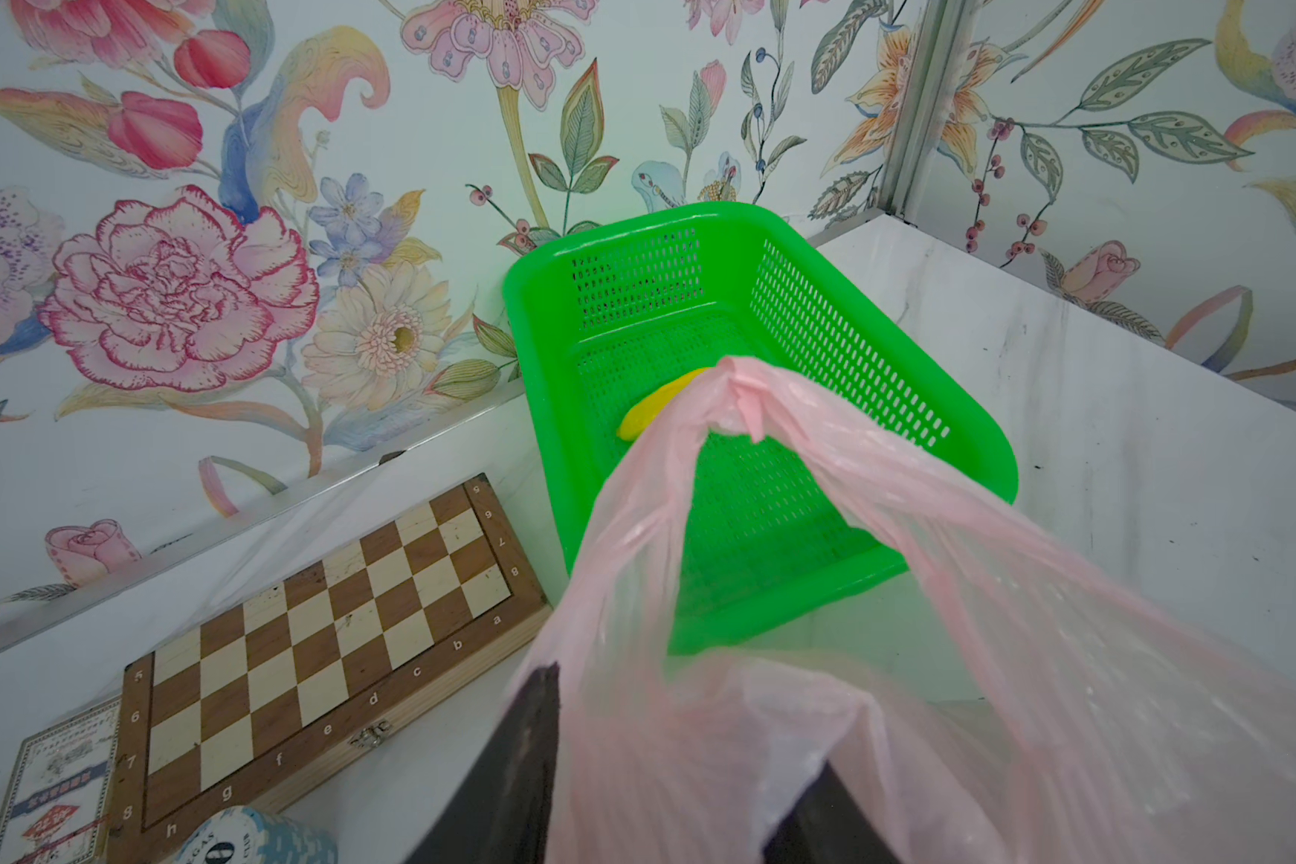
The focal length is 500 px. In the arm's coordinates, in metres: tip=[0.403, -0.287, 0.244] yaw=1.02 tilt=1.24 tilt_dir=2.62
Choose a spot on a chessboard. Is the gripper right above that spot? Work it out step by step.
Chessboard: pixel (267, 696)
Going straight down, the gripper lands at: (679, 847)
Error right in the picture ≈ -0.239 m
Error up in the picture ≈ 0.068 m
Picture right, in the arm's axes = (cos(yaw), sin(yaw)) = (cos(1.02), sin(1.02)) = (0.523, 0.852)
Picture up, in the arm's axes = (-sin(yaw), cos(yaw)) = (-0.852, 0.523)
Move = error right * picture right + error up * picture up = -0.239 * (0.523, 0.852) + 0.068 * (-0.852, 0.523) = (-0.183, -0.168) m
Target = tip + move = (0.403, -0.287) + (-0.183, -0.168) = (0.220, -0.455) m
Distance to move = sqrt((-0.183)^2 + (-0.168)^2) = 0.248 m
Lined up (within 0.02 m)? 0.248 >= 0.02, so no
